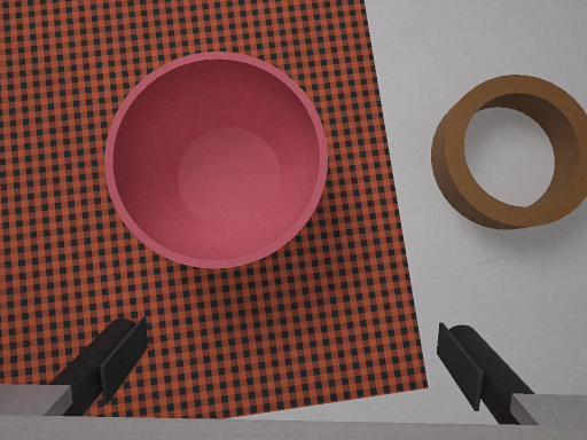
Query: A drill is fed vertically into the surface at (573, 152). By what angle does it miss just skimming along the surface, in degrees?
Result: 2
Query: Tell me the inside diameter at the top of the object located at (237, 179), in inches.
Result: 4.5
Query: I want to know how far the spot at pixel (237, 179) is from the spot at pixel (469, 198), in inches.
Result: 5.9
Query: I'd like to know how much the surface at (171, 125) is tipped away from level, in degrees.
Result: 57
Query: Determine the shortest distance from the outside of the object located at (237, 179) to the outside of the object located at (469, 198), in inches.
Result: 3.3
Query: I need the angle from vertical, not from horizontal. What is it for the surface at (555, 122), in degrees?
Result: 0
